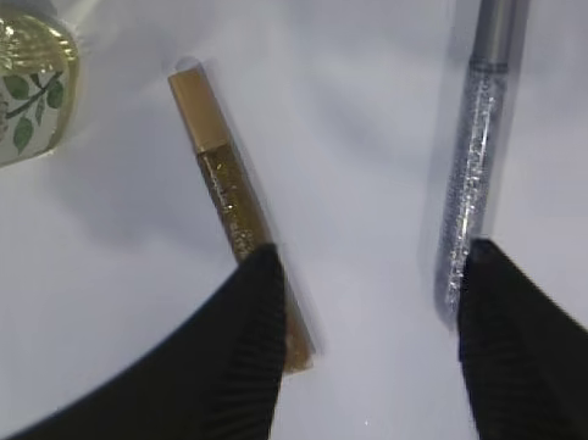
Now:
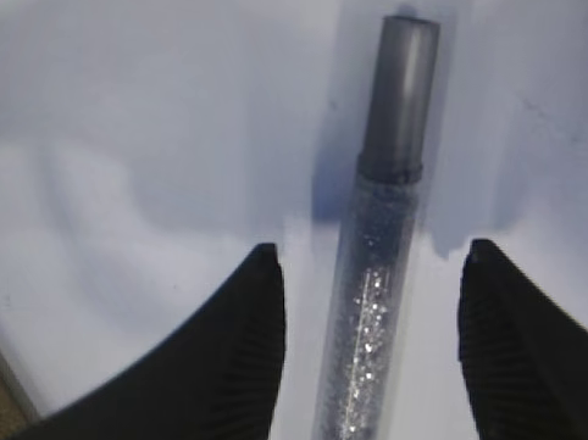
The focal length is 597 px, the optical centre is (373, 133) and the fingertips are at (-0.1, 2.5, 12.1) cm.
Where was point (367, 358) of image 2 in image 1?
[477, 143]
